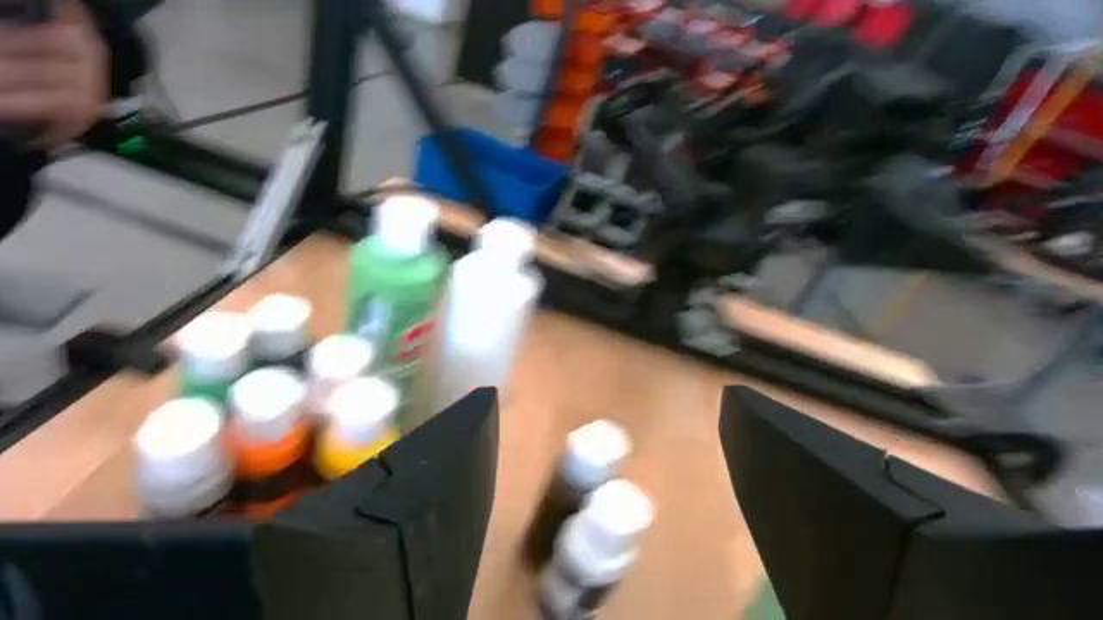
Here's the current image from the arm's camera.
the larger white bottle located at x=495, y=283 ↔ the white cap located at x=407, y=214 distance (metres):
0.058
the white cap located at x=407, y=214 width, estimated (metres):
0.031
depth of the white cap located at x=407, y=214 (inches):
11.4
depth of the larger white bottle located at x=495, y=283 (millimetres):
305
